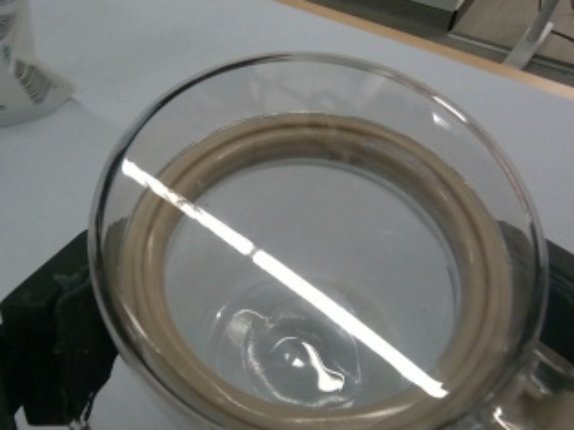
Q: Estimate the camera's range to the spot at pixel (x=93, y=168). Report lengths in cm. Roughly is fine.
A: The spot at pixel (x=93, y=168) sits 26 cm from the camera.
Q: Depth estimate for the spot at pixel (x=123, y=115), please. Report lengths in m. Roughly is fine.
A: The camera is separated from the spot at pixel (x=123, y=115) by 0.30 m.
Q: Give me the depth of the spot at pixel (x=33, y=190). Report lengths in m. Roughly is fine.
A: The range from the camera to the spot at pixel (x=33, y=190) is 0.25 m.
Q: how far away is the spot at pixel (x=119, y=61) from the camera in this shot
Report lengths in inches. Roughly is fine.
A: Looking through the camera, the spot at pixel (x=119, y=61) is about 13 in away.
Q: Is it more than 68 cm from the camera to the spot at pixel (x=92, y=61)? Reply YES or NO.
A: NO
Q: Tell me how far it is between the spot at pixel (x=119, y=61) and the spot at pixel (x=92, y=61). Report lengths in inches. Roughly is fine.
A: The spot at pixel (x=119, y=61) and the spot at pixel (x=92, y=61) are 1 in apart.
